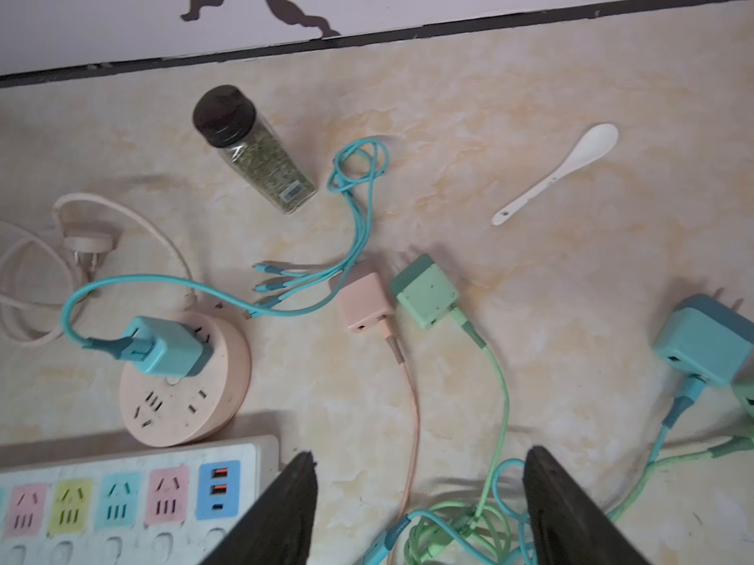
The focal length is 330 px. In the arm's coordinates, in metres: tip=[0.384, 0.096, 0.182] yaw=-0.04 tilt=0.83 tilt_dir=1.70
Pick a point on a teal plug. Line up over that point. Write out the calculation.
Teal plug: at (160, 345)
Where the gripper would land: (455, 429)
Offset right in the picture ~ -0.197 m
Offset up in the picture ~ 0.054 m
Picture right, in the arm's axes = (cos(yaw), sin(yaw)) = (cos(-0.04), sin(-0.04)) = (0.999, -0.040)
Picture up, in the arm's axes = (-sin(yaw), cos(yaw)) = (0.040, 0.999)
Move = offset right * picture right + offset up * picture up = -0.197 * (0.999, -0.040) + 0.054 * (0.040, 0.999) = (-0.195, 0.062) m
Target = tip + move = (0.384, 0.096) + (-0.195, 0.062) = (0.189, 0.158) m
Distance to move = sqrt((-0.195)**2 + 0.062**2) = 0.205 m
Lined up to begin with (within 0.02 m)? 0.205 >= 0.02, so no
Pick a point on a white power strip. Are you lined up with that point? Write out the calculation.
White power strip: at (117, 518)
Where the gripper would land: (455, 429)
Offset right in the picture ~ -0.251 m
Offset up in the picture ~ -0.056 m
Picture right, in the arm's axes = (cos(yaw), sin(yaw)) = (cos(-0.04), sin(-0.04)) = (0.999, -0.040)
Picture up, in the arm's axes = (-sin(yaw), cos(yaw)) = (0.040, 0.999)
Move = offset right * picture right + offset up * picture up = -0.251 * (0.999, -0.040) + (-0.056) * (0.040, 0.999) = (-0.253, -0.046) m
Target = tip + move = (0.384, 0.096) + (-0.253, -0.046) = (0.131, 0.050) m
Distance to move = sqrt((-0.253)**2 + (-0.046)**2) = 0.257 m
Lined up (within 0.02 m)? 0.257 >= 0.02, so no
